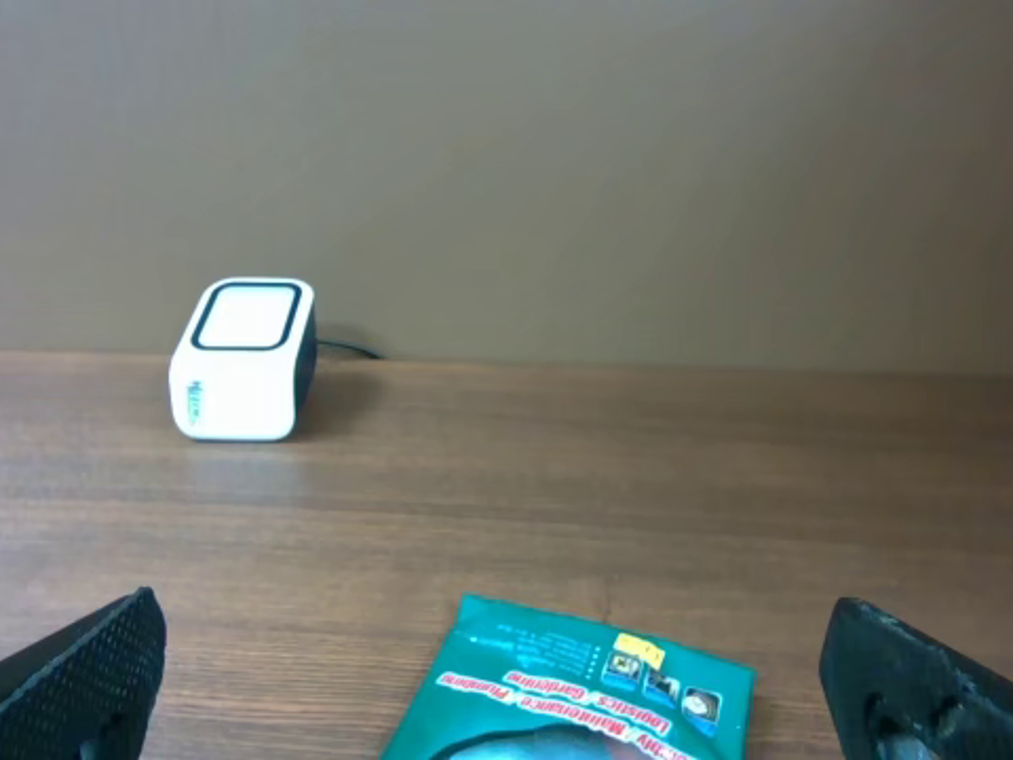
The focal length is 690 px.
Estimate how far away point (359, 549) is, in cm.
39.6
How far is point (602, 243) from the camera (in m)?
0.60
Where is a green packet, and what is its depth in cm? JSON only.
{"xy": [553, 687], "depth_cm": 28.1}
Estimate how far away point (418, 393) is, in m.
0.58
